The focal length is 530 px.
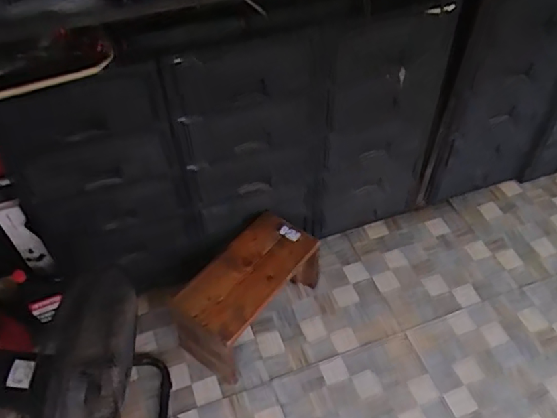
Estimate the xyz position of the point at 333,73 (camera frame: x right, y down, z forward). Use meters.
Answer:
(0.126, -0.311, 1.210)

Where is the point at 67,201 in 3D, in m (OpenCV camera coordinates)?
(-0.499, -0.017, 1.257)

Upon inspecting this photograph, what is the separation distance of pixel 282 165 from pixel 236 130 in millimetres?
186

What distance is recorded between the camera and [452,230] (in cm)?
166.6

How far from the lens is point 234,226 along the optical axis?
4.755 feet

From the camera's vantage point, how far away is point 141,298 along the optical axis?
1570 mm

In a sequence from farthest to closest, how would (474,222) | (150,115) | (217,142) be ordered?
(474,222)
(217,142)
(150,115)

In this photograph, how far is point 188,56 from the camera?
1064 millimetres

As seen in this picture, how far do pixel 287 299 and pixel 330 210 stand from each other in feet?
0.964

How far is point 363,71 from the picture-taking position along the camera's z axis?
1.239 meters

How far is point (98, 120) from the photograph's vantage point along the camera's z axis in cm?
110.3

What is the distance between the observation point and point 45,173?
1.194 m

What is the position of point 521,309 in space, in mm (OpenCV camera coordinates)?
(683, 283, 1477)

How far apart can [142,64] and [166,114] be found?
13.2 cm

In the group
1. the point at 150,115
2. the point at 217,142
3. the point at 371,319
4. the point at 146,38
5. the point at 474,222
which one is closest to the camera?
the point at 146,38

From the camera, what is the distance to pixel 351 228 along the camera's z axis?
1.672 m

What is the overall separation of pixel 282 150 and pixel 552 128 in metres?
0.904

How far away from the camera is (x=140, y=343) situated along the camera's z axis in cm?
146.7

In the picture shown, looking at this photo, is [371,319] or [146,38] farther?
[371,319]

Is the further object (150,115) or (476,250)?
(476,250)

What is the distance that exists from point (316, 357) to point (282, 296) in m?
0.190

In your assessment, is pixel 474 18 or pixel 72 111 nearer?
pixel 72 111

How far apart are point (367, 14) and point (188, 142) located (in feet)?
1.573
